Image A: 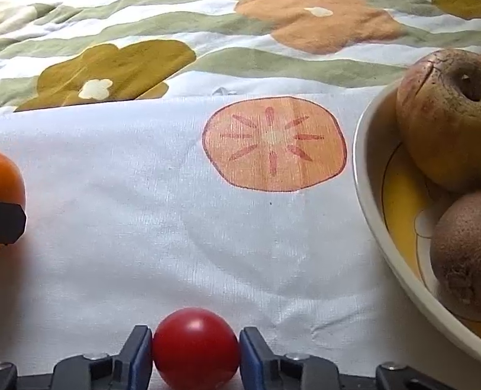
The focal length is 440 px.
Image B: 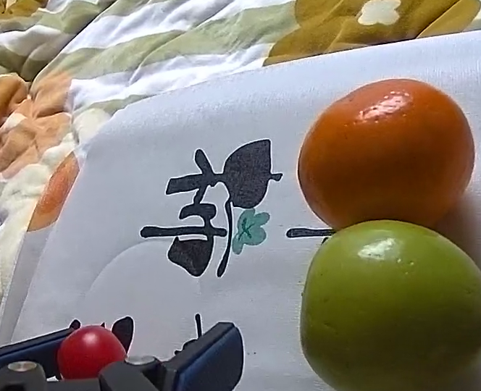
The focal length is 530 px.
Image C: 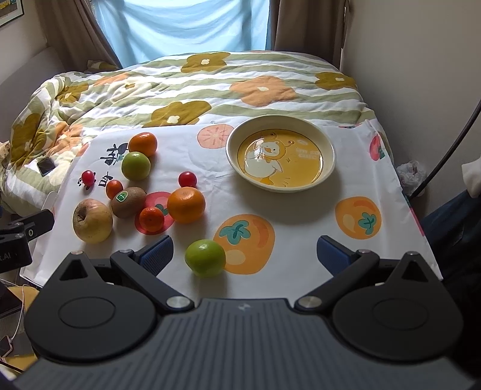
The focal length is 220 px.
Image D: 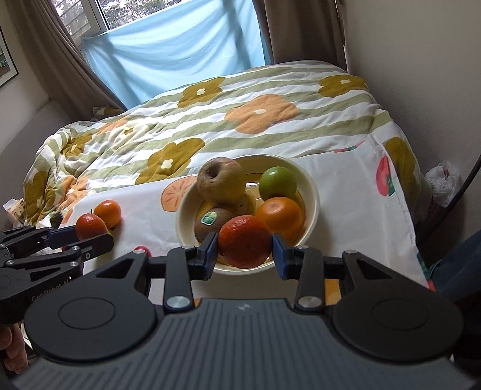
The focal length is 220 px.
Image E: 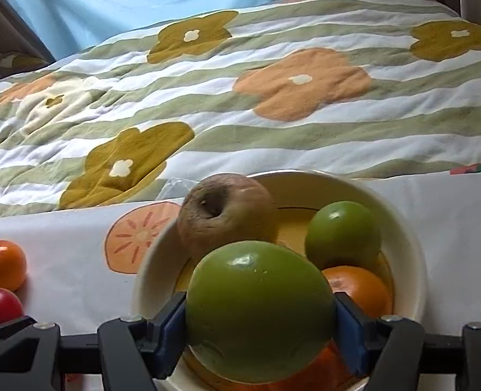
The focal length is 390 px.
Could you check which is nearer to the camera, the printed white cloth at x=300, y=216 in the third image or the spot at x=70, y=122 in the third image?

The printed white cloth at x=300, y=216 in the third image

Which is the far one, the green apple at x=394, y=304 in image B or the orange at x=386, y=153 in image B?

The orange

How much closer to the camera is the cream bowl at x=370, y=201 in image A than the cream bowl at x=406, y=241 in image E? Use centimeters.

7.7 cm

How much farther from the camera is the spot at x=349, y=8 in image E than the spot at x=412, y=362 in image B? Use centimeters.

89.5 cm

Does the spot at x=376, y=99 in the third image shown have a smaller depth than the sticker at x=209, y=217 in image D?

No

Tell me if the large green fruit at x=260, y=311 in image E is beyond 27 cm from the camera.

No

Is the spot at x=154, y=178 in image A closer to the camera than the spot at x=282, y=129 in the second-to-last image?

Yes

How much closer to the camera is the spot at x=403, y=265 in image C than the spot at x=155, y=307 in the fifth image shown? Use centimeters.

21.4 cm

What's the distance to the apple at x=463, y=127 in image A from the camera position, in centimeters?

18.0 cm

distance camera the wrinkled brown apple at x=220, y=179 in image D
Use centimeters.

30.7 cm

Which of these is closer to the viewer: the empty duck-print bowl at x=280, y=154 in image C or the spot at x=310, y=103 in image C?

The empty duck-print bowl at x=280, y=154 in image C

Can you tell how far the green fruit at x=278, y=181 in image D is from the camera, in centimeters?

29.7 cm

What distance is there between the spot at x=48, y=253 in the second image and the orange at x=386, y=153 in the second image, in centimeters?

20.2 cm

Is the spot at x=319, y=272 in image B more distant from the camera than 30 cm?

No

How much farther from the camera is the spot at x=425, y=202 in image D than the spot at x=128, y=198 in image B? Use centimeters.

25.7 cm

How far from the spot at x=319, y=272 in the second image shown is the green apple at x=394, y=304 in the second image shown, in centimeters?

2.4 cm

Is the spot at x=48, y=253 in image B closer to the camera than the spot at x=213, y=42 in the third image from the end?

Yes

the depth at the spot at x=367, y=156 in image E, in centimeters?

62.6 cm

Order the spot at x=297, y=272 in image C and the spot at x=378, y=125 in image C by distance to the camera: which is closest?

The spot at x=297, y=272 in image C

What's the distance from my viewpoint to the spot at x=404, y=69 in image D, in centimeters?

64.9 cm

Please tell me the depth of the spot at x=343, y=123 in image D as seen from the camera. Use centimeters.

69.2 cm

